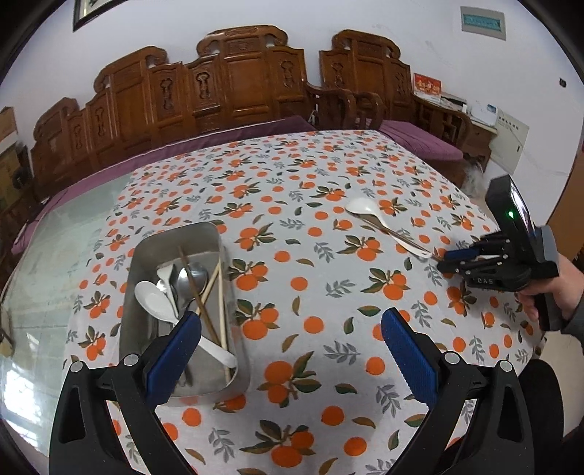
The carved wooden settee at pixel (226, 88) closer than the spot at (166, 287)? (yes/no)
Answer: no
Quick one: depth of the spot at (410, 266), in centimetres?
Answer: 28.3
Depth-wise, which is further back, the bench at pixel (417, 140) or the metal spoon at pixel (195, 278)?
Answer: bench
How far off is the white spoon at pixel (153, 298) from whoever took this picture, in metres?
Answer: 0.226
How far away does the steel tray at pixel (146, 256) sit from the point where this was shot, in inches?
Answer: 10.4
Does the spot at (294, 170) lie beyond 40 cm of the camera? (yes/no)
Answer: yes
